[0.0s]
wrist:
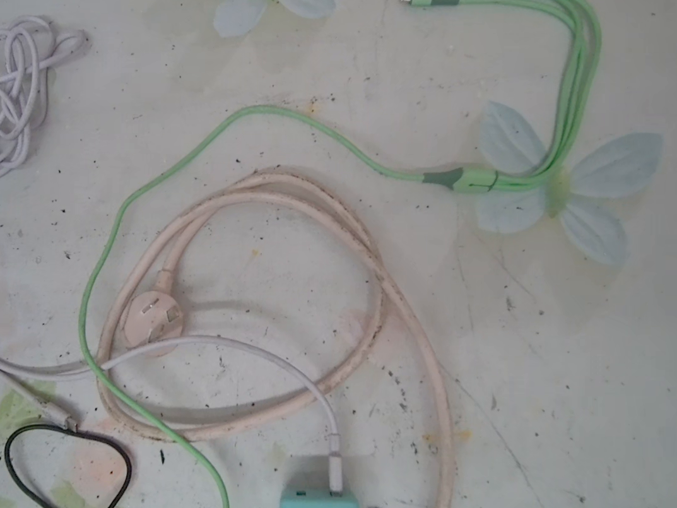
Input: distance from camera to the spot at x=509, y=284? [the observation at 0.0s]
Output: 0.276 meters
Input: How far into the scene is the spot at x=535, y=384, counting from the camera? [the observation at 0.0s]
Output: 0.260 meters
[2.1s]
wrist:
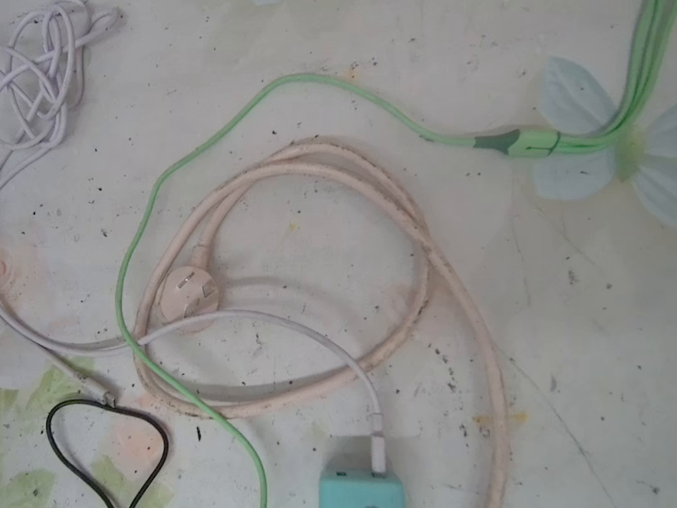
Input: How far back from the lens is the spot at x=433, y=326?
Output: 0.248 meters
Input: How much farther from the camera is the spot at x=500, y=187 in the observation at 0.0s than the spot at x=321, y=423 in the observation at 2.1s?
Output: 0.055 meters
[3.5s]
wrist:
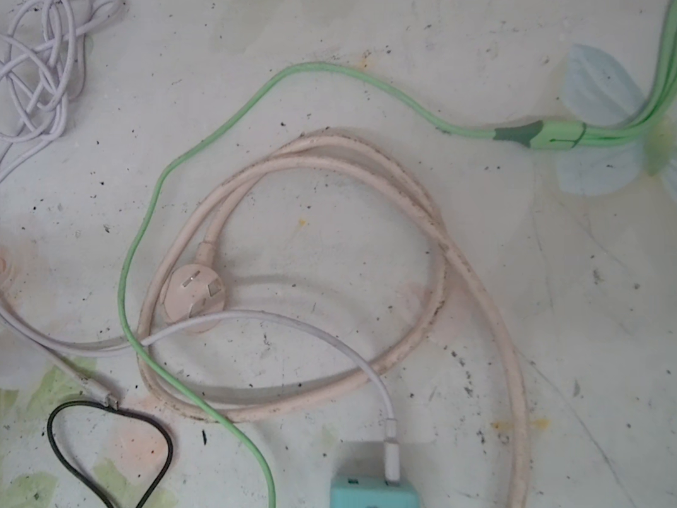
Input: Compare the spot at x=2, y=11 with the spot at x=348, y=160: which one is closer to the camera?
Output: the spot at x=348, y=160
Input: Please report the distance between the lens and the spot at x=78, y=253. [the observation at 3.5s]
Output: 0.249 meters
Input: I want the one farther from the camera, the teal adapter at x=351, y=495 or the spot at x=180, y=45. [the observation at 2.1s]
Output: the spot at x=180, y=45
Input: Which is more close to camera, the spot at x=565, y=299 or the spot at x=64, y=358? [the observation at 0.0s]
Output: the spot at x=64, y=358
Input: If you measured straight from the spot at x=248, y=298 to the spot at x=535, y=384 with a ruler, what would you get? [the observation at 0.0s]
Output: 0.169 meters
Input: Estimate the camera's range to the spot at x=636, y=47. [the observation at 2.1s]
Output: 0.292 meters
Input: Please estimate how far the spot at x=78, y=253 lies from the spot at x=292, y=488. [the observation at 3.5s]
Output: 0.189 meters
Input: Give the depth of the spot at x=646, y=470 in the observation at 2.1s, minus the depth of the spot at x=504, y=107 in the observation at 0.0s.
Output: -0.078 meters
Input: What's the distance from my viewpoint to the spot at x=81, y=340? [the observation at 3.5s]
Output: 0.234 meters
